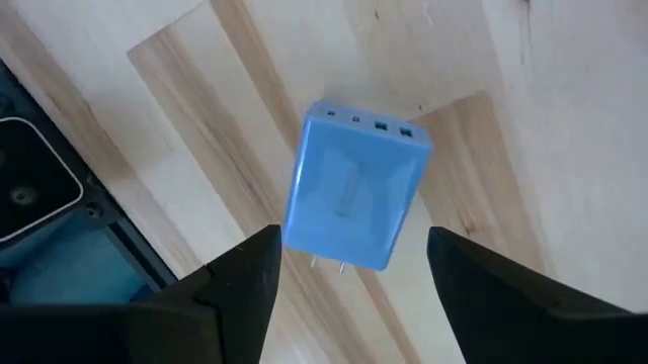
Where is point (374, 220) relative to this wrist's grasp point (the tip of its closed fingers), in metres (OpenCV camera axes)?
(0.007, -0.006, 0.009)

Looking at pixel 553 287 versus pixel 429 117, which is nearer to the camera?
pixel 553 287

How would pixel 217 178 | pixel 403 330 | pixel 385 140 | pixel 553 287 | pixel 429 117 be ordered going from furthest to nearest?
pixel 403 330
pixel 217 178
pixel 429 117
pixel 385 140
pixel 553 287

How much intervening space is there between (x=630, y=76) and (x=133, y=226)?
21.8 cm

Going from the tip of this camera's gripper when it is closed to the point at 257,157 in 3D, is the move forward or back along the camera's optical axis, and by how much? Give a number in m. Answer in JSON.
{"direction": "forward", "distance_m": 0.034}

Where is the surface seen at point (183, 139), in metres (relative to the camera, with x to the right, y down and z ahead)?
(-0.062, -0.020, 0.144)

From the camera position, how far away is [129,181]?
0.516 ft

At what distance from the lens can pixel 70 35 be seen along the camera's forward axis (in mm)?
130

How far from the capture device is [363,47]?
0.118 m

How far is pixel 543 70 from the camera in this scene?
0.114m

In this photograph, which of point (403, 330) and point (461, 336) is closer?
point (461, 336)

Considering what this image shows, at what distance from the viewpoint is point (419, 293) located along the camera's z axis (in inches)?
6.47

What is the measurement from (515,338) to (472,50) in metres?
0.093

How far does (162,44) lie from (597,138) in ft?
0.554

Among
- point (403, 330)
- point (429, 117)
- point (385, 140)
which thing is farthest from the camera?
point (403, 330)

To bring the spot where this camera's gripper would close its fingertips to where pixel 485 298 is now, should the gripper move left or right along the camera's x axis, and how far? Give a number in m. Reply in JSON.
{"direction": "right", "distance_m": 0.026}

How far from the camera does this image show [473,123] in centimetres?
12.5

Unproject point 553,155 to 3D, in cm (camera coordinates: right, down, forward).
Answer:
(8.8, -1.1, 12.6)

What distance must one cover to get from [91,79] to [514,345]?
0.563ft

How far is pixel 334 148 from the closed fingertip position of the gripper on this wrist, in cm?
3.1

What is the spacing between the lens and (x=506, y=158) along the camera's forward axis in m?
0.129

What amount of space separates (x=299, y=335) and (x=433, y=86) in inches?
5.93

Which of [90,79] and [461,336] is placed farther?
[90,79]

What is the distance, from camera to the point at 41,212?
13.3 cm

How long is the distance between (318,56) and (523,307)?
0.101m

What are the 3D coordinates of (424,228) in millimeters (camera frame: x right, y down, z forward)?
(45, 19, 147)

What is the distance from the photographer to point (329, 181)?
11.4cm
